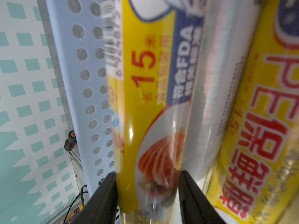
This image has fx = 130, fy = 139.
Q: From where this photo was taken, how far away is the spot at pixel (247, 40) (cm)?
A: about 6.1 cm
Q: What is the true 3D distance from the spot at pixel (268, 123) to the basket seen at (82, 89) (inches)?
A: about 5.0 in
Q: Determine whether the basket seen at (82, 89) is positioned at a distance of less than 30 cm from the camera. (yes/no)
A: yes
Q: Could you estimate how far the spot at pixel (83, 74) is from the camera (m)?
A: about 0.110 m
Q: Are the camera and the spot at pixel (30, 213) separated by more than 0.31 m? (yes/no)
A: yes
